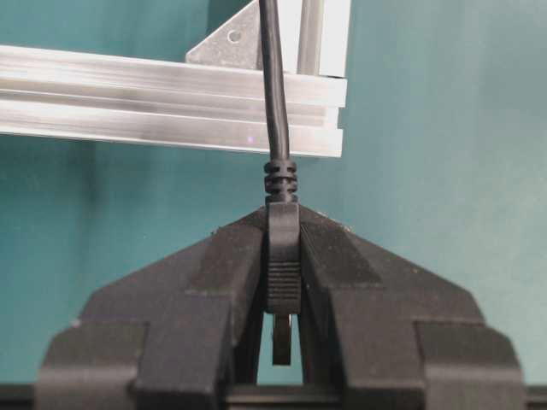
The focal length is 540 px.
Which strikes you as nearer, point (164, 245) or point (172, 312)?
point (172, 312)

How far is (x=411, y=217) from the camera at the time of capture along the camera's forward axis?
236 millimetres

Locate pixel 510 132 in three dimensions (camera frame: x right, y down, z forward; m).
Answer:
(0.109, -0.030, 0.240)

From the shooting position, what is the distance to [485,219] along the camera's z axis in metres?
0.241

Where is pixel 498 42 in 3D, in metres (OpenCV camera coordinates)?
(0.103, -0.070, 0.238)

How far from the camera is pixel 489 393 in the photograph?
0.206 feet

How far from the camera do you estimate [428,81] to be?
0.234m

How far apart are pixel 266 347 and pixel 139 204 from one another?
79mm

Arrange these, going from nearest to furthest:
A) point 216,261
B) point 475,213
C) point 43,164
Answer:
point 216,261 → point 43,164 → point 475,213

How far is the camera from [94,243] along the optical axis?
8.55 inches

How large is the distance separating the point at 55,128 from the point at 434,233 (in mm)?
160

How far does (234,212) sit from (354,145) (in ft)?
0.190

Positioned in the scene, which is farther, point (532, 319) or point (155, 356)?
point (532, 319)

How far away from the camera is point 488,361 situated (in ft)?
0.215

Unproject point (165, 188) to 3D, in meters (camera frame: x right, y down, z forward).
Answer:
(-0.040, -0.005, 0.220)

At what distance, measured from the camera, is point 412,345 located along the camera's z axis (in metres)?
0.068

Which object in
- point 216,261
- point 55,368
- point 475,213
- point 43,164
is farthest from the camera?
point 475,213

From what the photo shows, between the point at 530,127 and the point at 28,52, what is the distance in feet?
0.681

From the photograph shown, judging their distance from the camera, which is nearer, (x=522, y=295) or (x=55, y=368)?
(x=55, y=368)

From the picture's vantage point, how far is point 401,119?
23.2cm

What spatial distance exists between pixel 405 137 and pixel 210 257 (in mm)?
156

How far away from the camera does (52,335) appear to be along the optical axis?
0.714 ft
